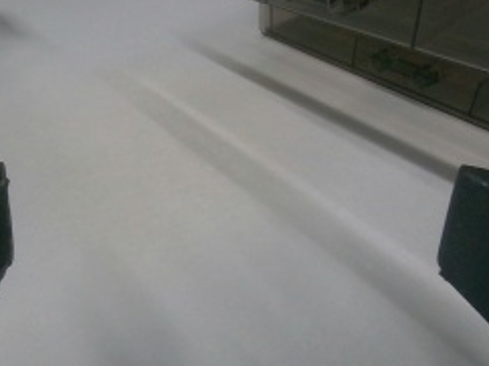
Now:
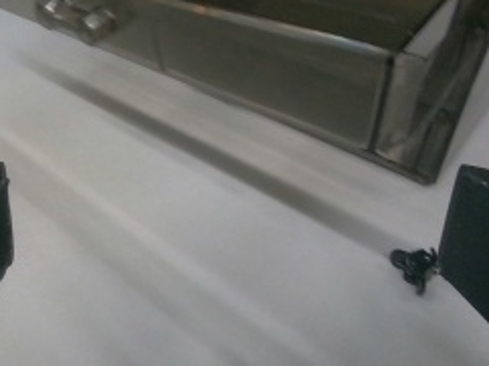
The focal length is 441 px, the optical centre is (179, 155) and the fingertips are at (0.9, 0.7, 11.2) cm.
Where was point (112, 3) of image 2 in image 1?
out of view
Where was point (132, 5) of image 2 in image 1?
out of view
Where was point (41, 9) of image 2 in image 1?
out of view
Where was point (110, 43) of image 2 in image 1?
[354, 19]
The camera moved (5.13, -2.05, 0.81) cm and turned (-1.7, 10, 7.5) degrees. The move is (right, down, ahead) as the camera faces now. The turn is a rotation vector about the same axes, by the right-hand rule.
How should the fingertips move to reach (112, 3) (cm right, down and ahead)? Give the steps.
In image 1: out of view, so can't triangulate
Estimated depth ≈ 14.3 cm
Right of the camera = (x − centre x) × depth ÷ focal length = (112 − 179) × 14.3 ÷ 441 = -2.2 cm
Down from the camera = (y − centre y) × depth ÷ focal length = (3 − 155) × 14.3 ÷ 441 = -4.9 cm
Offset = (right, down, depth) − fingertips = (-2.2, -4.9, 14.3) − (0.9, 0.7, 11.2) = (-3.1, -5.6, 3.1) cm
If I closed now, would that point be between the fingertips? no
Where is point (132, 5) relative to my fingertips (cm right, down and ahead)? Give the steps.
In image 1: out of view, so can't triangulate
Estimated depth ≈ 13.7 cm
Right of the camera = (x − centre x) × depth ÷ focal length = (132 − 179) × 13.7 ÷ 441 = -1.5 cm
Down from the camera = (y − centre y) × depth ÷ focal length = (5 − 155) × 13.7 ÷ 441 = -4.7 cm
Offset = (right, down, depth) − fingertips = (-1.5, -4.7, 13.7) − (0.9, 0.7, 11.2) = (-2.4, -5.4, 2.5) cm
If I closed now, would that point be between the fingertips? no
